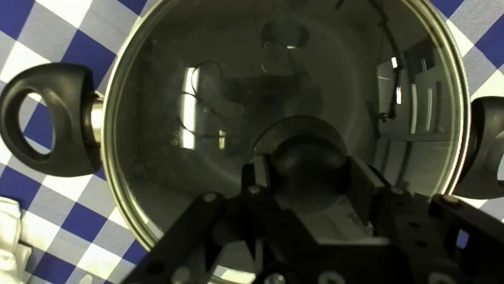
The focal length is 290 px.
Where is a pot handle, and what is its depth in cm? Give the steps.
Location: (73, 118)
Endpoints: (51, 62), (51, 175)
Span in the image = 175 - 62 = 113 px
Actual span ~ 7.9 cm
Depth = focal length * actual span / span in the image = 290 * 7.9 / 113 = 20.3 cm
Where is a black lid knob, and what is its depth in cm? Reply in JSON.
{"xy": [307, 170], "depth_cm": 14.9}
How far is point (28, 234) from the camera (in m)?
0.347
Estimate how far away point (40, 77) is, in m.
0.187
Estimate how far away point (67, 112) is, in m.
0.195
